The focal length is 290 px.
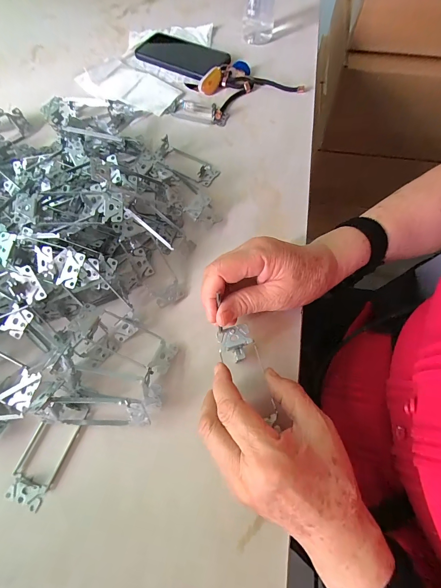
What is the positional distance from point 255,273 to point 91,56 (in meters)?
0.559

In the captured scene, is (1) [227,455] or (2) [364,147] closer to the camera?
(1) [227,455]

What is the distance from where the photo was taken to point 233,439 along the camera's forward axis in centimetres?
21.2

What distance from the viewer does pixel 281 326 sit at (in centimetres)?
31.4

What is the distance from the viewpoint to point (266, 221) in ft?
1.204

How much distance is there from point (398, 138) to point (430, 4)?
0.838 ft

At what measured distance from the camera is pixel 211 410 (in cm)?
22.9

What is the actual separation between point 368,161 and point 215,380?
2.804 ft

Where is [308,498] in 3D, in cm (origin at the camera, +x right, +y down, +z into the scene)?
(5.9, 13.7, 19.2)

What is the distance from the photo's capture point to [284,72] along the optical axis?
53.2 cm

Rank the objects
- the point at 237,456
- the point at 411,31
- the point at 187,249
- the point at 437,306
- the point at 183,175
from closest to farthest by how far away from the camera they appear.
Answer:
1. the point at 237,456
2. the point at 437,306
3. the point at 187,249
4. the point at 183,175
5. the point at 411,31

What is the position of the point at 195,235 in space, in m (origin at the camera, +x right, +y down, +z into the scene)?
(-0.032, -0.073, 0.360)

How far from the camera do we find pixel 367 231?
295 mm

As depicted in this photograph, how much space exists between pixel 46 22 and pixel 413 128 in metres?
0.847

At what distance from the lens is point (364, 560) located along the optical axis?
190mm

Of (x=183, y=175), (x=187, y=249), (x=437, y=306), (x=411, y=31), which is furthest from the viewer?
(x=411, y=31)

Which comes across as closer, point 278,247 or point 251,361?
point 278,247

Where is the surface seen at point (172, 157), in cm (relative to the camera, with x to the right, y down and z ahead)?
(-6.9, -19.6, 41.2)

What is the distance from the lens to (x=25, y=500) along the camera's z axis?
251 mm

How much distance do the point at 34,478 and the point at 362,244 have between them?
373mm

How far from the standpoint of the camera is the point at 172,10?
55.1 cm

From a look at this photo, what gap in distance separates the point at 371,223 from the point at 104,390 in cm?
32.1

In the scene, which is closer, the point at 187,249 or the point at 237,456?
the point at 237,456
